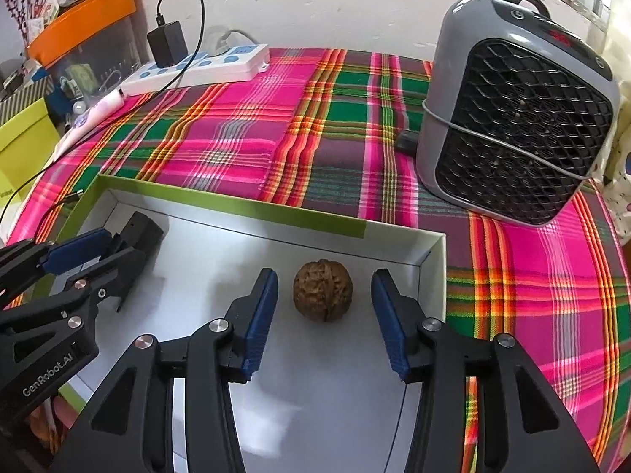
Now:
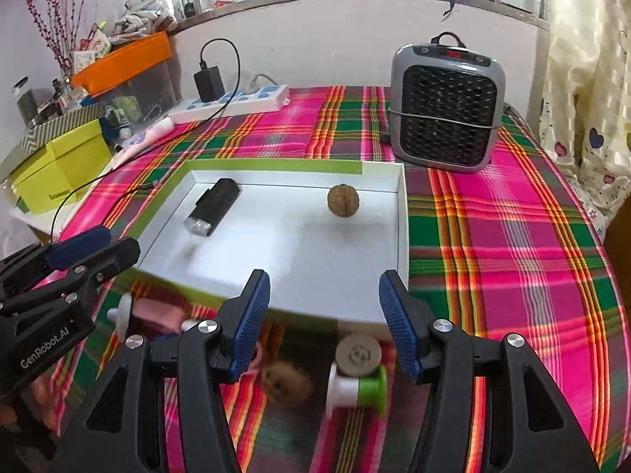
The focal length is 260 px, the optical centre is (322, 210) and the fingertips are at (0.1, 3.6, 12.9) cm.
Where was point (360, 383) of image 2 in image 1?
out of view
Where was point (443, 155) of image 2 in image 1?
[501, 204]
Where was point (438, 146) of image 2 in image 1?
[499, 190]
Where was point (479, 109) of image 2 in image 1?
[581, 148]
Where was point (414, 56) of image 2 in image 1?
[497, 20]
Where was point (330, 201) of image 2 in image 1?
[297, 301]
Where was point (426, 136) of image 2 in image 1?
[485, 172]
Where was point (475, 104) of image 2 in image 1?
[576, 138]
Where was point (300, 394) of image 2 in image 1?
out of view
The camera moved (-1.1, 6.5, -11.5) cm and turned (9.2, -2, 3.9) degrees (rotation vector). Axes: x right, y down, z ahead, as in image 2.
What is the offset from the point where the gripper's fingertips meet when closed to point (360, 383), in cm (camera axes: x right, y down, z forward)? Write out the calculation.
Same point in image 1: out of view, so can't triangulate
Depth by eye: about 11.5 cm
Right of the camera: about 2.0 cm
Down from the camera: about 9.2 cm
From the fingertips = (right, down, depth) - fingertips = (2.0, 9.2, 11.5) - (0.1, 3.6, 12.9) = (1.9, 5.6, -1.4) cm
Would the fingertips close on that exact spot? no
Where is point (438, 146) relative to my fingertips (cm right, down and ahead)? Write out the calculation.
Same point in image 1: (499, 190)
Lens distortion: too large to triangulate
Depth by eye: about 23.8 cm
Right of the camera: about 11.7 cm
Down from the camera: about -6.4 cm
From the fingertips = (right, down, depth) - fingertips = (11.7, -6.4, 23.8) - (0.1, 3.6, 12.9) = (11.6, -10.0, 10.9) cm
Would the fingertips close on that exact spot? no
